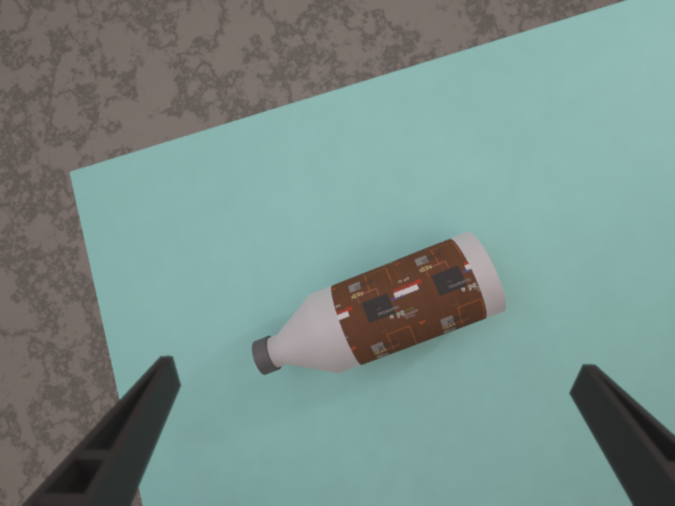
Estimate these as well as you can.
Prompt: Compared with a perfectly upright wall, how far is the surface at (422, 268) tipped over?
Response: around 51 degrees

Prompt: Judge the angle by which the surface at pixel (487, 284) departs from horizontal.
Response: around 9 degrees

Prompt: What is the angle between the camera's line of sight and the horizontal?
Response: around 83 degrees

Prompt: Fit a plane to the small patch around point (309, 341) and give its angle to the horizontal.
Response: around 29 degrees

